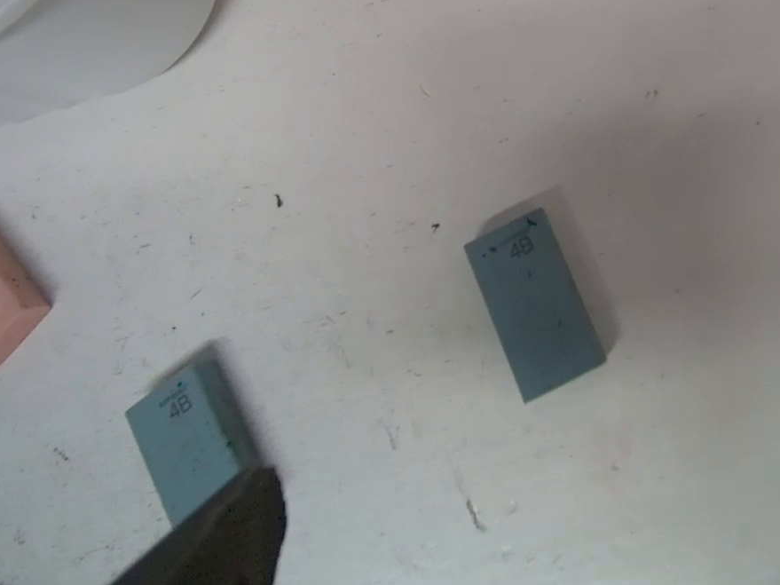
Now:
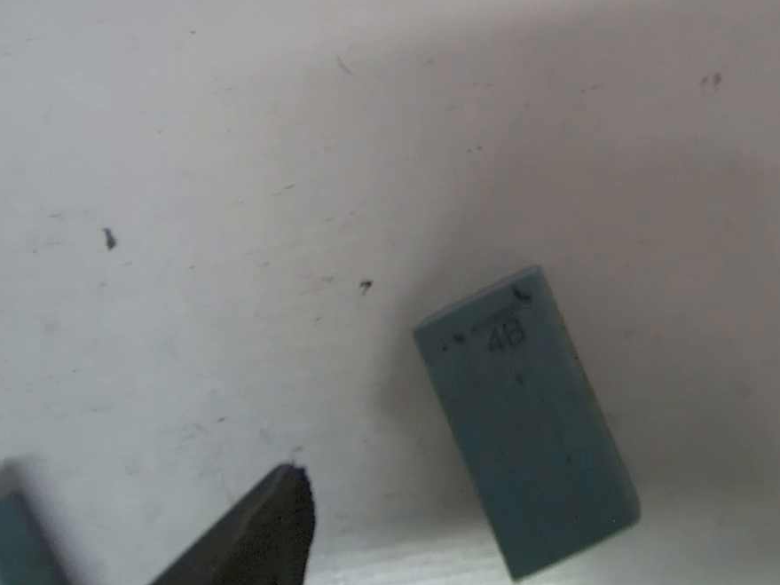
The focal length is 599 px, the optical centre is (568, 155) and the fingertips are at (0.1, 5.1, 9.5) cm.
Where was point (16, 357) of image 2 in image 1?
[217, 275]
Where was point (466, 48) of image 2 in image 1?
[499, 78]
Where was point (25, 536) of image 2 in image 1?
[219, 387]
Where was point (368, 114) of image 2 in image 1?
[438, 121]
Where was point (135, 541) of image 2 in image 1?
[286, 392]
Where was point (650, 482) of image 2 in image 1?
[614, 338]
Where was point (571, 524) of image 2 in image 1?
[562, 364]
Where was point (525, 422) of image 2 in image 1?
[533, 300]
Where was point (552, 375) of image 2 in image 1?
[549, 272]
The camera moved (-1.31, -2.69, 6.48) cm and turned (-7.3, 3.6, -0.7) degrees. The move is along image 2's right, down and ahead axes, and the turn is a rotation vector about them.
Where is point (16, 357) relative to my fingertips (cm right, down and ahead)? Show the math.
In image 1: (217, 275)
Lens distortion: small
Without the rotation = (217, 275) rotated by (7.3, -3.6, 0.7) degrees = (170, 196)
Parallax in y = 196 - 357 = -161 px
Pixels from centre = 196 - 155 = 41 px
Depth = (focal length · move down - pixels from centre · move ahead) / parallax = (599 · (-2.69) - 41 · 6.48) / (-161) = (-1611.31 - 265.68) / (-161) = -1876.99 / (-161) = 11.7 cm
Right of the camera ≈ -10.8 cm
Down from the camera ≈ 3.7 cm
Offset = (right, down, depth) - fingertips = (-10.8, 3.7, 11.7) - (0.1, 5.1, 9.5) = (-10.9, -1.4, 2.2) cm
Between the fingers? no
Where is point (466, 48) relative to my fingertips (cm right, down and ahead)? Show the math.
In image 1: (499, 78)
Lens distortion: small
Without the rotation = (499, 78) rotated by (7.3, -3.6, 0.7) degrees = (460, -4)
Parallax in y = -4 - 48 = -52 px
Pixels from centre = -4 - 155 = -159 px
Depth = (focal length · move down - pixels from centre · move ahead) / parallax = (599 · (-2.69) - (-159) · 6.48) / (-52) = (-1611.31 - (-1030.32)) / (-52) = -580.99 / (-52) = 11.2 cm
Right of the camera = (x - centre x) · depth / focal length = (466 - 568) · 11.2 / 599 = -1.9 cm
Down from the camera = (y - centre y) · depth / focal length = (48 - 155) · 11.2 / 599 = -2.0 cm
Offset = (right, down, depth) - fingertips = (-1.9, -2.0, 11.2) - (0.1, 5.1, 9.5) = (-2.0, -7.1, 1.7) cm
Between the fingers? no
